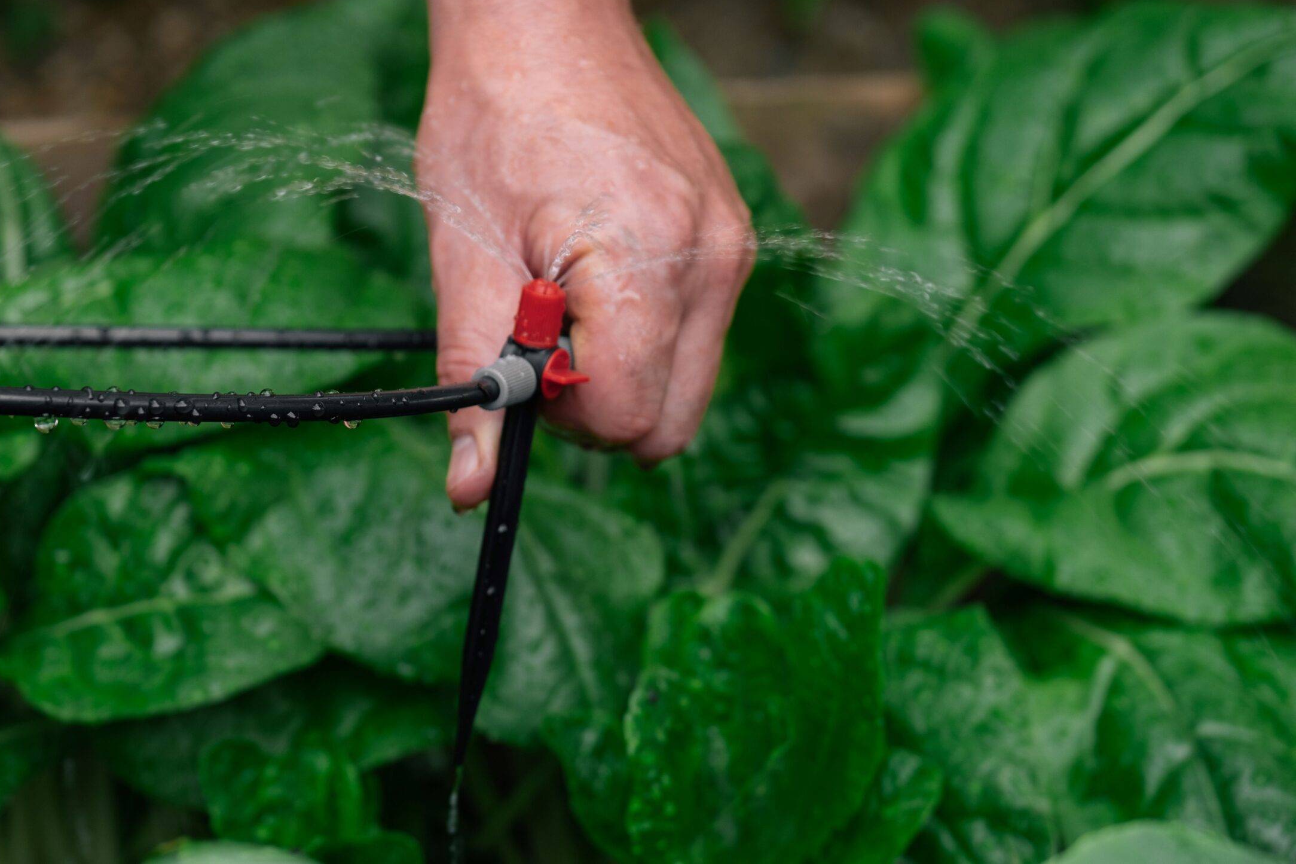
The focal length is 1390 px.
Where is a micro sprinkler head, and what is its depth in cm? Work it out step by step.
Location: (534, 350)
Endpoints: (514, 405), (554, 283)
Apparent span = √((554 - 514)² + (405 - 283)²) = 128 px
Real span ≈ 3.3 cm
Depth = focal length × real span / apparent span = 1390 × 3.3 / 128 = 35.8 cm
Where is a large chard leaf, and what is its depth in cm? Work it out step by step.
Location: (422, 559)
Endpoints: (152, 463), (633, 643)
Apparent span = √((633 - 152)² + (643 - 463)²) = 514 px
Real span ≈ 17.2 cm
Depth = focal length × real span / apparent span = 1390 × 17.2 / 514 = 46.5 cm
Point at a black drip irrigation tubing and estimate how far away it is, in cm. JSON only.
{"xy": [139, 338], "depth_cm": 40.6}
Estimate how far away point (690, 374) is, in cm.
39.8
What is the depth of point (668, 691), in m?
0.417
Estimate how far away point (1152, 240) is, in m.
0.608
